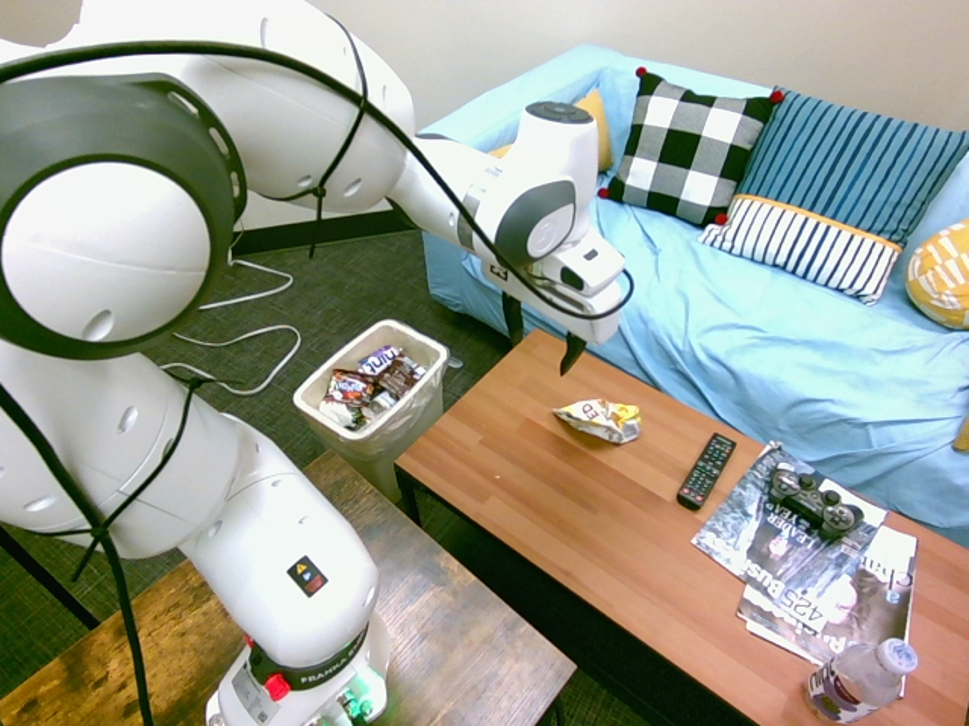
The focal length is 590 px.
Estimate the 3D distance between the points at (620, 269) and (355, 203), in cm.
36.8
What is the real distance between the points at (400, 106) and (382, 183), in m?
0.05
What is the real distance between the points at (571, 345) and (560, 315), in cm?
4.9
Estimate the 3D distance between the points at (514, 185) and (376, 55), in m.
0.22
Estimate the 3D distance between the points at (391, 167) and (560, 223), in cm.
24.6
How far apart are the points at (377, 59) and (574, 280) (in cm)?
35.9
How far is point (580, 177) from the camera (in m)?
0.59
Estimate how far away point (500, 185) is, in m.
0.54
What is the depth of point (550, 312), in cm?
73.2
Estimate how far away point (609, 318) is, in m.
0.68
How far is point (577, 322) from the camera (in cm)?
70.6
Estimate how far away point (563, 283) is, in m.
0.66
